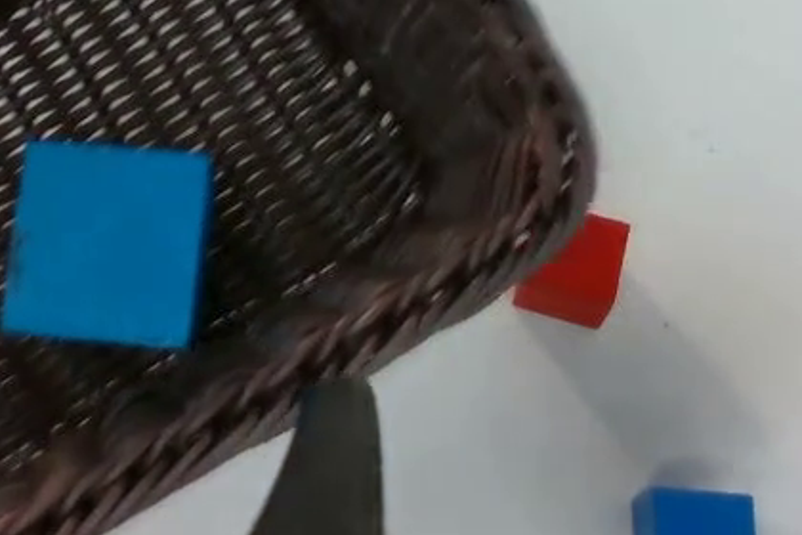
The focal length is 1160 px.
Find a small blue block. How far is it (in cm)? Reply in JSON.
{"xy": [696, 532], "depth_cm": 33.5}
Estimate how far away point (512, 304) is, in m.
0.396
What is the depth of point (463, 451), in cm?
37.4
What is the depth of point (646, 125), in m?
0.425
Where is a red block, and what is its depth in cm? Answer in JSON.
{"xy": [579, 266], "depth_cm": 37.3}
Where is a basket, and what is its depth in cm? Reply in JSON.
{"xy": [466, 75], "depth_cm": 33.0}
